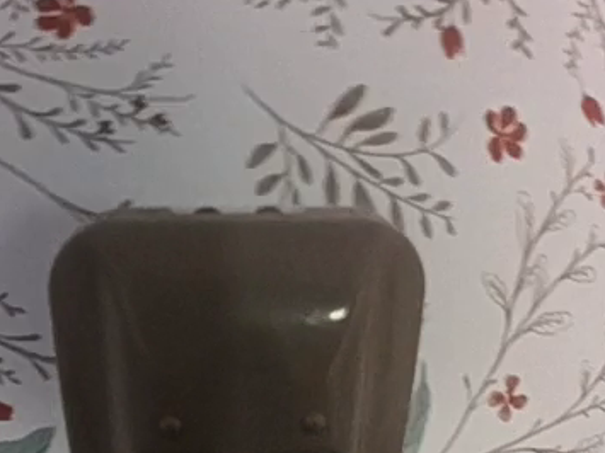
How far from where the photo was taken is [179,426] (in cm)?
6.9

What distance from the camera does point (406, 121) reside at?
0.157 m

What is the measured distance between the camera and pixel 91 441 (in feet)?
0.229

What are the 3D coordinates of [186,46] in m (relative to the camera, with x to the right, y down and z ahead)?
(-0.029, -0.046, 0.141)

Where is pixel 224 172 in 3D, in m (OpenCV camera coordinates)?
(-0.019, -0.013, 0.144)

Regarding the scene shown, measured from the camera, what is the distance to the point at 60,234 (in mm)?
133

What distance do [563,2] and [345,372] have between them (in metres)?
0.162

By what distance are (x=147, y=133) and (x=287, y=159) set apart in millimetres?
36

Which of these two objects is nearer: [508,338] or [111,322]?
[111,322]

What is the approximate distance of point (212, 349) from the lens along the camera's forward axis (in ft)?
0.225

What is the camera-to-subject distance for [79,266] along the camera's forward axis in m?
0.068

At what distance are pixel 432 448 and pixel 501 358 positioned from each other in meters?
0.034

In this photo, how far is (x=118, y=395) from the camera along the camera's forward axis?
6.8 cm

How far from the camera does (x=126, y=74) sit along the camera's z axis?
0.137 m

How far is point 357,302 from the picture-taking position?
0.072 meters

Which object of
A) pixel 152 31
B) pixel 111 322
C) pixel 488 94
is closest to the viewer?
pixel 111 322

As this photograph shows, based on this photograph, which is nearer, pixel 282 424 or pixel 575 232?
pixel 282 424

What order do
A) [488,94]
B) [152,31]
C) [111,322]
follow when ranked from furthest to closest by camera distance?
[488,94] → [152,31] → [111,322]

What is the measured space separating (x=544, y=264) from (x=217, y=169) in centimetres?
10.3

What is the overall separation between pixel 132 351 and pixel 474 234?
0.119 m

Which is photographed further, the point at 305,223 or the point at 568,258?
the point at 568,258

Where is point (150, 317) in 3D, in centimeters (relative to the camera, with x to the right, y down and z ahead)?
(-1.8, 1.1, 6.8)
